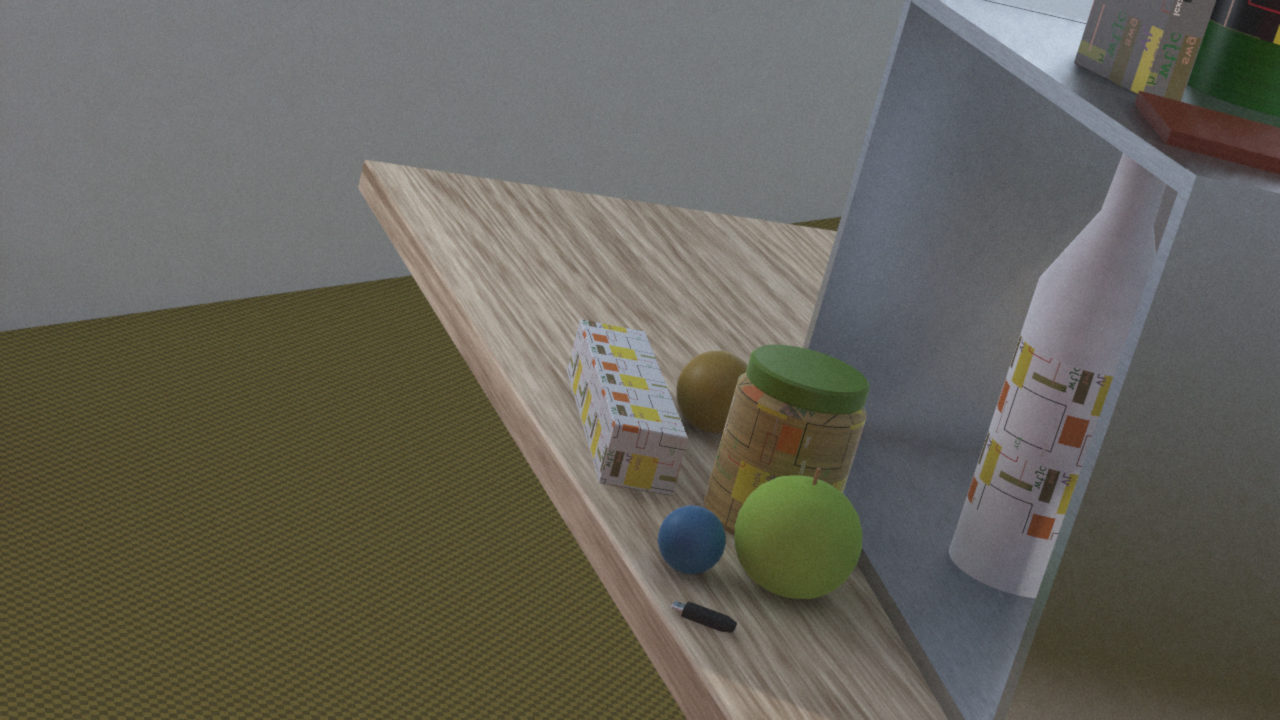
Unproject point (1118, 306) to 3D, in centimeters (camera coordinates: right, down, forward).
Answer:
(28.1, -3.1, 120.4)

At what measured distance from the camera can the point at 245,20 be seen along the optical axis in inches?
152.59

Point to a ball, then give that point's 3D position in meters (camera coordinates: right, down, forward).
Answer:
(709, 388), at (0.047, 0.019, 1.394)

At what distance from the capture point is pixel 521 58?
180.47 inches

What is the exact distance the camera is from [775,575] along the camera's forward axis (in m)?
1.174

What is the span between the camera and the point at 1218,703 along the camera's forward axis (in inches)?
41.79

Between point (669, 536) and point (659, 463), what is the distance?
117 mm

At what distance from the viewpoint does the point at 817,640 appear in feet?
3.805

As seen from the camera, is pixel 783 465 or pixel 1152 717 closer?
pixel 1152 717

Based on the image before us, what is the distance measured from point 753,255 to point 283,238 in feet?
8.091

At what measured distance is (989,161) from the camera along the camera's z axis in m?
1.404

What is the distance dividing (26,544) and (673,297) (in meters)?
1.619

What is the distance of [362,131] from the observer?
4.260 meters

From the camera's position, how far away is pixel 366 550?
3.249 meters

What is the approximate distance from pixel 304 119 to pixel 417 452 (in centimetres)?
83.2

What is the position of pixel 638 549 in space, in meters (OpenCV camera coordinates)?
(-0.001, 0.112, 1.214)

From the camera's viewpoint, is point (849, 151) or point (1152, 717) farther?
point (849, 151)

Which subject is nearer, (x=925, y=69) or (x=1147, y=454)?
(x=1147, y=454)

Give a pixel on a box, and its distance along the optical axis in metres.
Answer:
(626,409), 1.308 metres
